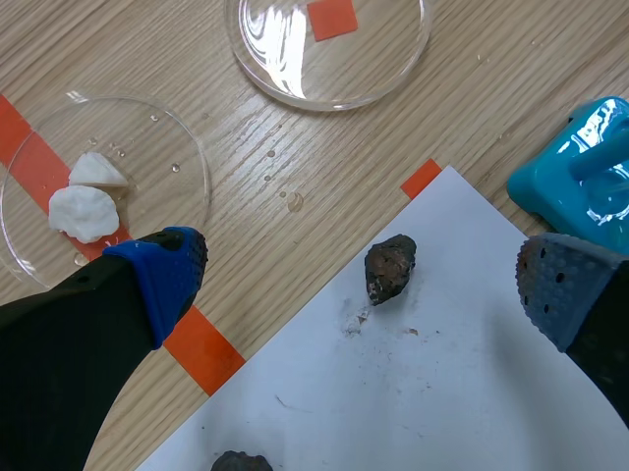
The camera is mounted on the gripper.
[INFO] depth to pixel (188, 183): 17 cm
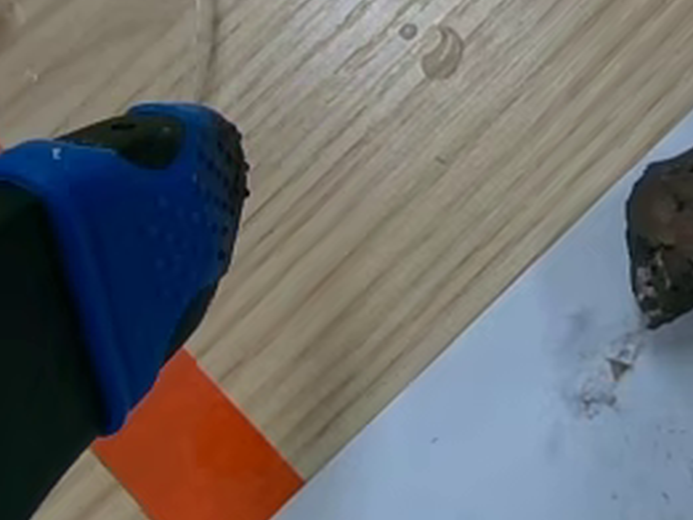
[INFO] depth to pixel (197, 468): 17 cm
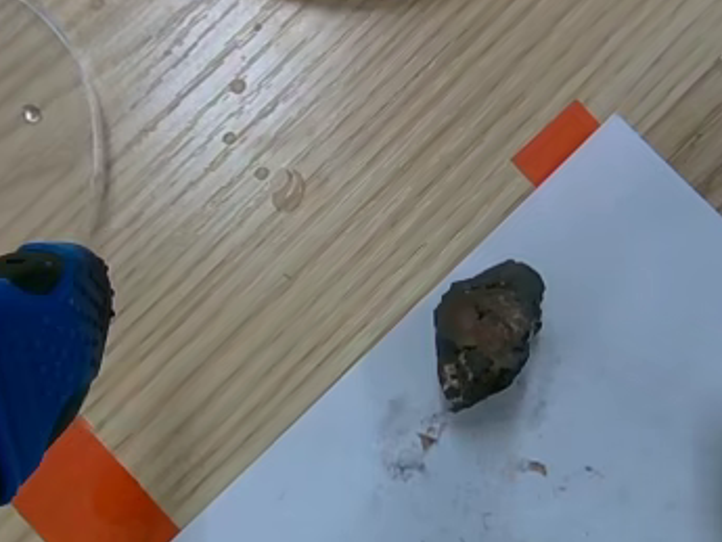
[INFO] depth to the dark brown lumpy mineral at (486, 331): 14 cm
